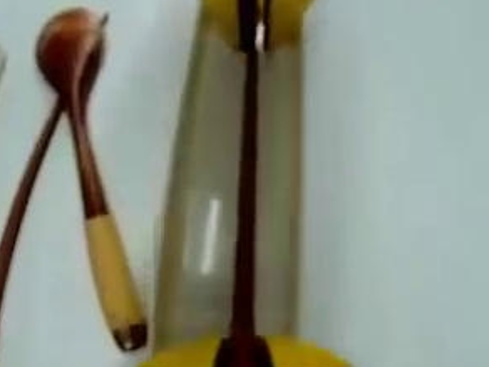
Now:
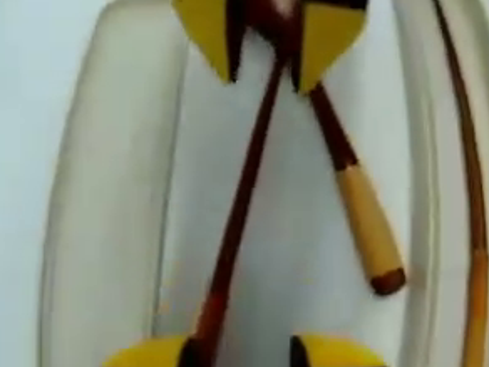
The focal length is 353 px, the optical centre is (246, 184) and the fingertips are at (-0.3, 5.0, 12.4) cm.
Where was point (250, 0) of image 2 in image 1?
[51, 45]
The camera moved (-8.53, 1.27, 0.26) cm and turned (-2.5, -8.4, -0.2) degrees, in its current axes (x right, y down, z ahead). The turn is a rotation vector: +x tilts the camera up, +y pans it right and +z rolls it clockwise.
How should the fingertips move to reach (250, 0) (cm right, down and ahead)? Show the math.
In image 1: (51, 45)
Lens distortion: too large to triangulate
Estimated depth ≈ 16.8 cm
Right of the camera ≈ 0.2 cm
Down from the camera ≈ -9.7 cm
Offset = (right, down, depth) − fingertips = (0.2, -9.7, 16.8) − (-0.3, 5.0, 12.4) = (0.5, -14.7, 4.4) cm
Would closing now pinch that exact spot? no
